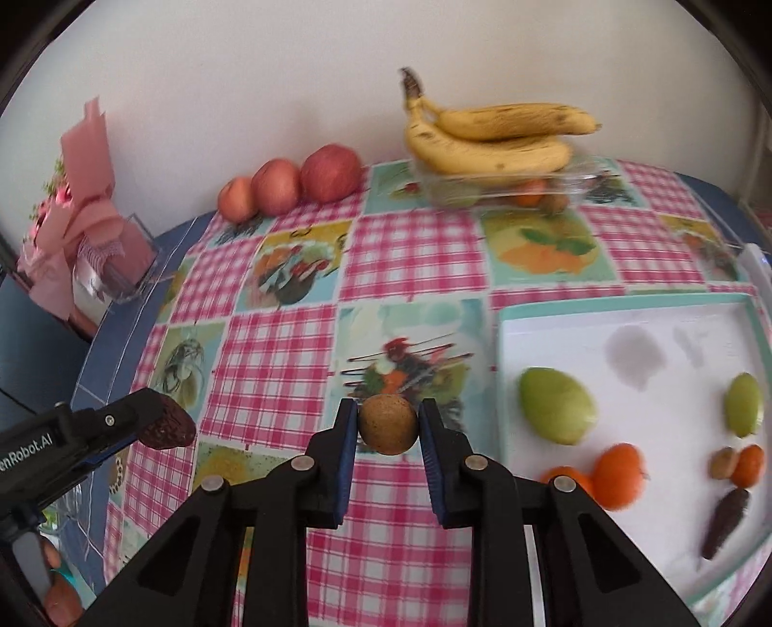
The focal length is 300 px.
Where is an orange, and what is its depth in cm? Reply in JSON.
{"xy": [617, 473], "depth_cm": 10.4}
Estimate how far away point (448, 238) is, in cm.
25.4
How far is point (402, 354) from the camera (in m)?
0.210
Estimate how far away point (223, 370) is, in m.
0.244
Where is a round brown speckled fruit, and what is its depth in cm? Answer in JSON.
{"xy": [387, 416], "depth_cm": 11.2}
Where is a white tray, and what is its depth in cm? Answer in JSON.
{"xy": [556, 333], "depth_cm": 18.2}
